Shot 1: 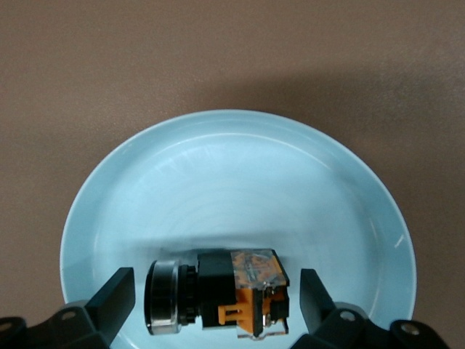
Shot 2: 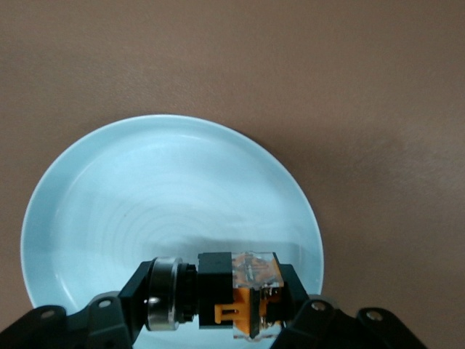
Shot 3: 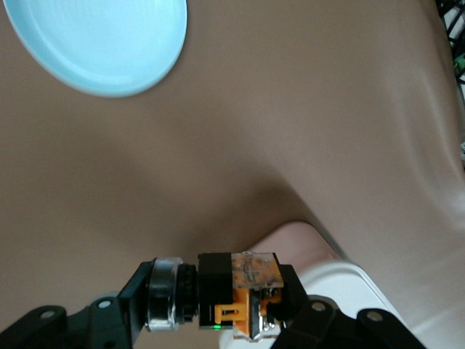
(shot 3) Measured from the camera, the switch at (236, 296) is 12.7 centimetres away.
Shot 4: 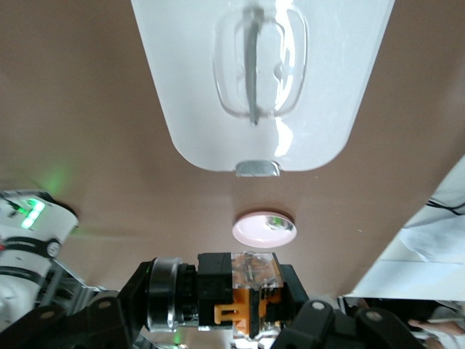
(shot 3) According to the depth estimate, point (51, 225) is 42.3 centimetres from the camera.
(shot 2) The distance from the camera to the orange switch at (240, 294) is 12.6 centimetres.
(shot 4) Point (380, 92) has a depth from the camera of 47.5 centimetres.
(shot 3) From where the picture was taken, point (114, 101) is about 36.3 centimetres away.
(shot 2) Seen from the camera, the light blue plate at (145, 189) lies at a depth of 17.6 centimetres.
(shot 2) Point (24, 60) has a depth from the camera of 17.0 centimetres.
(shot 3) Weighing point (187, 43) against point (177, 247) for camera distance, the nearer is point (187, 43).
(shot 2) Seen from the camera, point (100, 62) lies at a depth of 16.9 centimetres.
